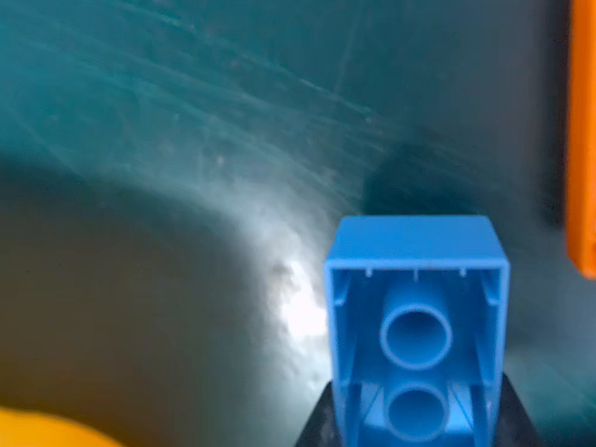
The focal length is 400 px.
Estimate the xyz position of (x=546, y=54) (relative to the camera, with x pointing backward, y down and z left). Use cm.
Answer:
(-7.3, -3.3, -5.2)

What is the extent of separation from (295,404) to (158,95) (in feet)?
0.264

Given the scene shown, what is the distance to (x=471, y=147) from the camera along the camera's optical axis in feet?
0.275

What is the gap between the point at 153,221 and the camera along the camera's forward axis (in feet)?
0.357

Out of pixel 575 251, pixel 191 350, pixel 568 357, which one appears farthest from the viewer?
pixel 191 350

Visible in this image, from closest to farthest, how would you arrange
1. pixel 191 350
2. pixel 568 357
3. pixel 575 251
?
pixel 575 251 < pixel 568 357 < pixel 191 350

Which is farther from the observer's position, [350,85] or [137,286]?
[137,286]

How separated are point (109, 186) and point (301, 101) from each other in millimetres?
49

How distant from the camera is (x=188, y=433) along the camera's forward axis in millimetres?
129

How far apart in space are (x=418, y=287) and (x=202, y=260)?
5.6 centimetres

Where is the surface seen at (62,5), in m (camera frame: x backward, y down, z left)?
(-0.095, -0.043, 0.047)

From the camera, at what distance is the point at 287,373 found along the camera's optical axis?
0.380 feet

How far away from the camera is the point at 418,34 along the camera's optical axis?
0.078m

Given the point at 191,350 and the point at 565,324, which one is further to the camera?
the point at 191,350

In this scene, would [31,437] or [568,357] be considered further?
[31,437]

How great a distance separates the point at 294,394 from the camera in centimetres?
11.8

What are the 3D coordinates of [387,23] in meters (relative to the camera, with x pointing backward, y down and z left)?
(-0.079, -0.039, -0.018)

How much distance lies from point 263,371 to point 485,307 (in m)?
0.064

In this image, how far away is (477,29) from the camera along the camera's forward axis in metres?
0.075

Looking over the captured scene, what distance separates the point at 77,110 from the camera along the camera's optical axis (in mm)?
103

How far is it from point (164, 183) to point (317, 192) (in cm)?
3.5

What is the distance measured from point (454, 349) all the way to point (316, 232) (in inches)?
1.57

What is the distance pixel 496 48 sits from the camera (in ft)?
0.246
